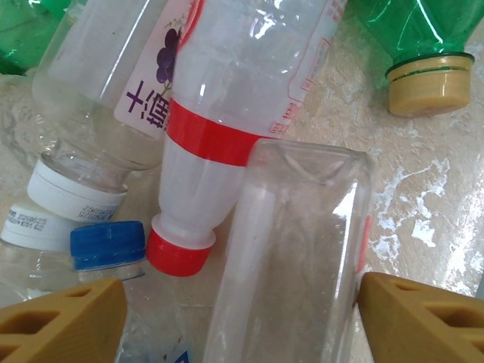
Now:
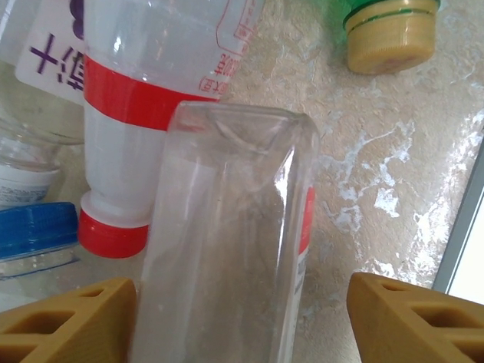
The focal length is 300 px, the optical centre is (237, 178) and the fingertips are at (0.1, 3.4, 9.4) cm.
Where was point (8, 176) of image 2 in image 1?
[92, 197]
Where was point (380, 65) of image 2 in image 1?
[419, 111]
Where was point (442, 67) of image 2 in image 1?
[475, 112]
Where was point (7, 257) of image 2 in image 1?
[89, 268]
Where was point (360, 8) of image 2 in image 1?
[402, 63]
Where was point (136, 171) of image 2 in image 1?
[205, 198]
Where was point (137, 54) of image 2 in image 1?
[218, 101]
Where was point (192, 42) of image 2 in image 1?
[267, 93]
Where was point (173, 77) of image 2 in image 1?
[246, 120]
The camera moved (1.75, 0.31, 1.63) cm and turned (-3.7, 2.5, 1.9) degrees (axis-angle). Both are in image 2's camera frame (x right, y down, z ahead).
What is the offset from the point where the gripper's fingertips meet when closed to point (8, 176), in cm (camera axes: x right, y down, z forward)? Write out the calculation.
Match in image 1: (92, 197)
Lens distortion: small
With the camera's turn undone = (92, 197) rotated by (3.7, -2.5, -1.9) degrees = (76, 183)
Shift in x = 76 - 8 = 68 px
Pixels from centre = 76 - 237 = -161 px
Depth = (focal length · move right - pixels from centre · move ahead) / shift = (300 · 1.75 - (-161) · 1.63) / 68 = (525 - (-262.43)) / 68 = 787.43 / 68 = 11.6 cm
Right of the camera = (x - centre x) · depth / focal length = (8 - 237) · 11.6 / 300 = -8.9 cm
Down from the camera = (y - centre y) · depth / focal length = (176 - 178) · 11.6 / 300 = -0.1 cm
Offset = (right, down, depth) - fingertips = (-8.9, -0.1, 11.6) - (0.1, 3.4, 9.4) = (-9.0, -3.5, 2.2) cm
Between the fingers? no
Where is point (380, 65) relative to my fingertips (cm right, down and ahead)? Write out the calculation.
Match in image 1: (419, 111)
Lens distortion: small
With the camera's turn undone = (419, 111) rotated by (3.7, -2.5, -1.9) degrees = (402, 87)
Shift in x = 402 - 380 = 22 px
Pixels from centre = 402 - 237 = 165 px
Depth = (focal length · move right - pixels from centre · move ahead) / shift = (300 · 1.75 - 165 · 1.63) / 22 = (525 - 268.95) / 22 = 256.05 / 22 = 11.6 cm
Right of the camera = (x - centre x) · depth / focal length = (380 - 237) · 11.6 / 300 = 5.5 cm
Down from the camera = (y - centre y) · depth / focal length = (65 - 178) · 11.6 / 300 = -4.4 cm
Offset = (right, down, depth) - fingertips = (5.5, -4.4, 11.6) - (0.1, 3.4, 9.4) = (5.4, -7.8, 2.2) cm
Between the fingers? no
